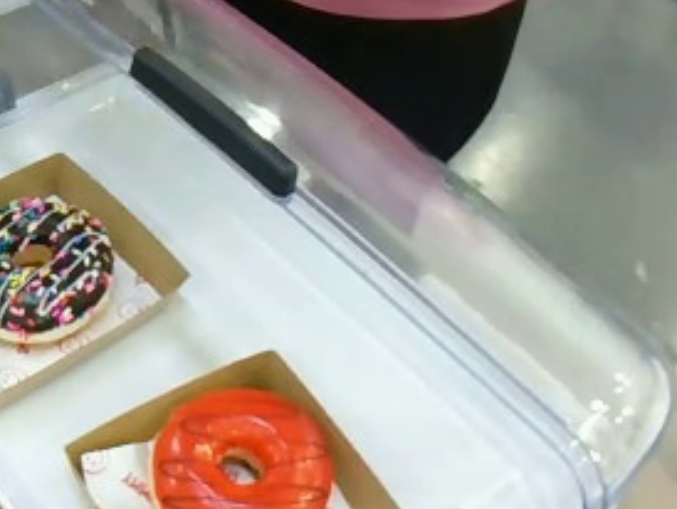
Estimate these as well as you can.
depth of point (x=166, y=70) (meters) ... 0.364
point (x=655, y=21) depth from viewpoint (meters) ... 2.855
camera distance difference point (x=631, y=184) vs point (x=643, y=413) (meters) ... 1.869
